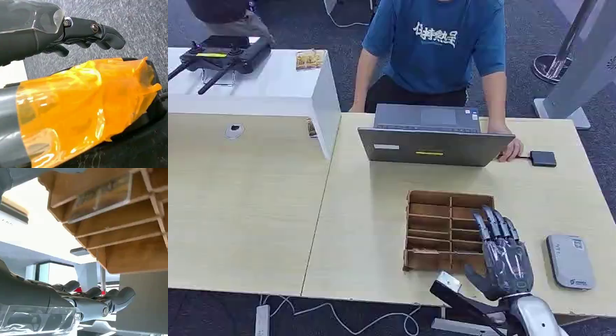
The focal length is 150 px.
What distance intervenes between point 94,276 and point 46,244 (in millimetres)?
1230

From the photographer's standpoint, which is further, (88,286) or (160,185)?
(88,286)

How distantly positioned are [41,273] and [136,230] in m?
3.393

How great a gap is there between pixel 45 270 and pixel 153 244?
3.304 metres

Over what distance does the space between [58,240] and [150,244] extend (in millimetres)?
330

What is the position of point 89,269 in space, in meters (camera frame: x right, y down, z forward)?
(0.066, 0.189, 1.651)

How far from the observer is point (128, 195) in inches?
4.07

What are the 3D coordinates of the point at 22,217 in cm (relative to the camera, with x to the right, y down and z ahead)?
(-12.8, -7.1, 32.9)

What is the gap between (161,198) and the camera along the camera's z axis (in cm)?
14.0

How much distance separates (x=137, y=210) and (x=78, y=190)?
0.066 meters

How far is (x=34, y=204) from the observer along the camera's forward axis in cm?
31.0

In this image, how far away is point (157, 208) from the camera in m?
0.139

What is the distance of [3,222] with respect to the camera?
1.041 ft

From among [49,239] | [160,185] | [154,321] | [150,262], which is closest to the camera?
[160,185]

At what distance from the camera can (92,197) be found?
133mm

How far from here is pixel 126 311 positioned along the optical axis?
31.7cm

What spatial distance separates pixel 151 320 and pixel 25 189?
33.2 centimetres

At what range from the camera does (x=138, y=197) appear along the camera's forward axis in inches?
5.38

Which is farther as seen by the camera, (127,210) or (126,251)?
(126,251)

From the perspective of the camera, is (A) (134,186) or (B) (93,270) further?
(B) (93,270)

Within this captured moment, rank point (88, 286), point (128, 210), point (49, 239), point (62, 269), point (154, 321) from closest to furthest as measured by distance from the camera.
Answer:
point (128, 210) < point (154, 321) < point (49, 239) < point (88, 286) < point (62, 269)

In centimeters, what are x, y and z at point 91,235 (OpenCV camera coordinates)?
(1.1, -2.3, 21.6)

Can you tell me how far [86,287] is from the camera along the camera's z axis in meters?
1.580
